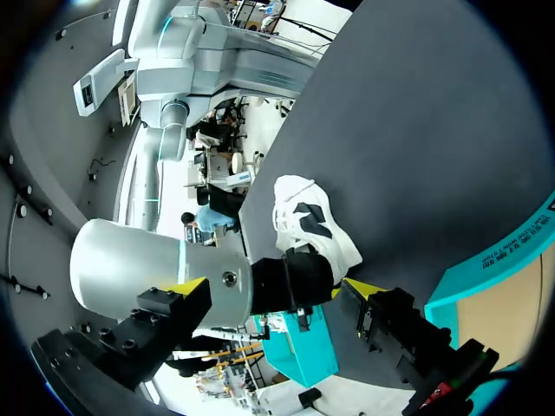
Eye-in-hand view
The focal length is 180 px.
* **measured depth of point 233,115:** 354.1 centimetres
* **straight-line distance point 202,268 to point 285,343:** 85.8 centimetres
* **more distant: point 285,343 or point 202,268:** Point 285,343
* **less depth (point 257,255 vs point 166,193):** Point 257,255
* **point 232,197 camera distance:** 246.4 centimetres
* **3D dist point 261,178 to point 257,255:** 44.3 centimetres
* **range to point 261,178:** 90.3 centimetres
